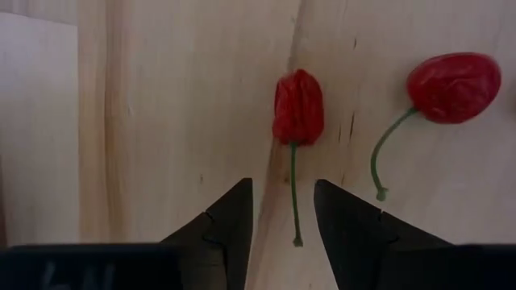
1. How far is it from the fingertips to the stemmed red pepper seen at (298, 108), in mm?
I estimate 35mm.
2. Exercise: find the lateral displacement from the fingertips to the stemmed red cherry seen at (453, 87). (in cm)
Estimate: 5.6cm to the right.
